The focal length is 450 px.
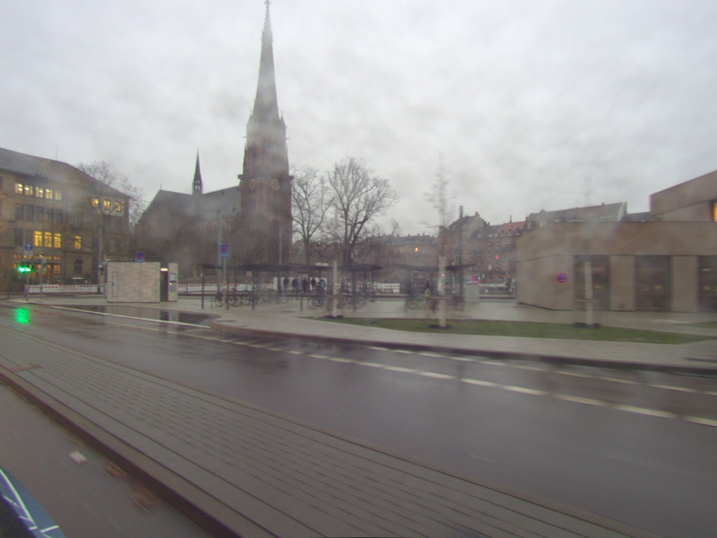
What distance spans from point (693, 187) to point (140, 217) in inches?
2894

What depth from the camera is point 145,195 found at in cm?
7671

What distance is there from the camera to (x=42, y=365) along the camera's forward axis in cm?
727

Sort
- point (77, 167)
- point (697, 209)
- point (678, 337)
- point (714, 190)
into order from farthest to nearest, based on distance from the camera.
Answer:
point (77, 167), point (697, 209), point (714, 190), point (678, 337)

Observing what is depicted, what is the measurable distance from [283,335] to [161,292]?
22921mm

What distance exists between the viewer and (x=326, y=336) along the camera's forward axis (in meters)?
11.8

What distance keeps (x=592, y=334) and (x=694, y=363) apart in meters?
6.22

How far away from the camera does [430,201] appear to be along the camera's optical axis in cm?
1504

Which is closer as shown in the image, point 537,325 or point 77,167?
point 537,325

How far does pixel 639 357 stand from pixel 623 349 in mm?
1247

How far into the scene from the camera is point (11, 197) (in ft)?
255

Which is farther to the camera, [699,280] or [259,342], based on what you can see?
[699,280]

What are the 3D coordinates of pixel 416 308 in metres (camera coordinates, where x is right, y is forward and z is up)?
(3.41, 26.17, -2.24)

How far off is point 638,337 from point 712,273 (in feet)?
44.8

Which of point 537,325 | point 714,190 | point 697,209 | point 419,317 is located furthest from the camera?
point 697,209

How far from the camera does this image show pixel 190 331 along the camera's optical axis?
14059mm

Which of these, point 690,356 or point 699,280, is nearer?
point 690,356

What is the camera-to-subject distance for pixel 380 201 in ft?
228

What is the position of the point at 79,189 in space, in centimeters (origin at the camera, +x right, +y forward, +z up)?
(-4541, 7366, 1250)

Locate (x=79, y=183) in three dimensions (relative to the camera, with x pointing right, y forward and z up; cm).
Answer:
(-4390, 7115, 1313)

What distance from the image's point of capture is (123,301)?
103 ft

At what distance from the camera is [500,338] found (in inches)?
476

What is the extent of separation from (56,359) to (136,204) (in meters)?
74.4
